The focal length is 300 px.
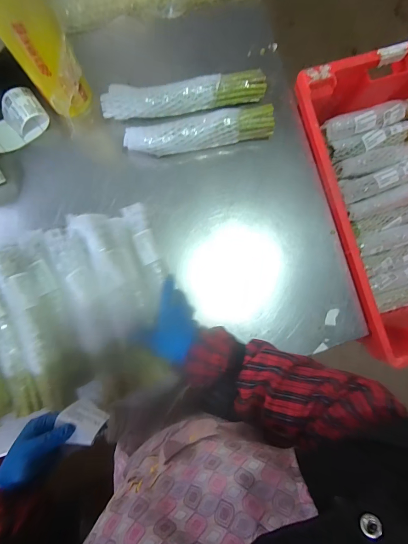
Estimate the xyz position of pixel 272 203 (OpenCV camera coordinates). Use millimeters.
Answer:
(141, -142, 614)

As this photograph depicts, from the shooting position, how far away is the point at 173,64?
2.046ft

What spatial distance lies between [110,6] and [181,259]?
21.36 inches

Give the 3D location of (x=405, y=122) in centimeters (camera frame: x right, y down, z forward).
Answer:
(51.8, -38.5, 76.2)

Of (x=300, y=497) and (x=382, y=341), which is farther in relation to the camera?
(x=382, y=341)

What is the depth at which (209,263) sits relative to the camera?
61.4 cm

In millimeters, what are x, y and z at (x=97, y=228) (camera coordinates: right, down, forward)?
(-181, -74, 503)

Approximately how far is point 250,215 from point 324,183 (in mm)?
164

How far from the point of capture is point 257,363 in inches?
15.91

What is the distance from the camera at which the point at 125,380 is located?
486 mm

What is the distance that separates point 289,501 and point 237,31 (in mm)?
784

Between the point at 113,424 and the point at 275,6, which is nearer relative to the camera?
the point at 113,424

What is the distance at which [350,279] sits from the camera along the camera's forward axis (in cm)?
61.4

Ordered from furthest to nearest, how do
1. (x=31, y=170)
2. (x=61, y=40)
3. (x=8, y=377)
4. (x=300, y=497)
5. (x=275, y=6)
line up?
(x=275, y=6) → (x=31, y=170) → (x=8, y=377) → (x=61, y=40) → (x=300, y=497)

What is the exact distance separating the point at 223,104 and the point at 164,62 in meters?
0.17

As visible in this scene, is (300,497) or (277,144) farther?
(277,144)

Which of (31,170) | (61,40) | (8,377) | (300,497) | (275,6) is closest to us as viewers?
(300,497)

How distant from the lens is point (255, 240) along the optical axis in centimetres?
61.9

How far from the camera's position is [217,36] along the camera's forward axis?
61.8 cm

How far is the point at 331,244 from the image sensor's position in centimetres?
61.1

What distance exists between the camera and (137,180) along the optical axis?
61.3cm

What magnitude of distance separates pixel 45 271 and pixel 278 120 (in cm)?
55.7

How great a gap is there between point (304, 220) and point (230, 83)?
30.3 cm
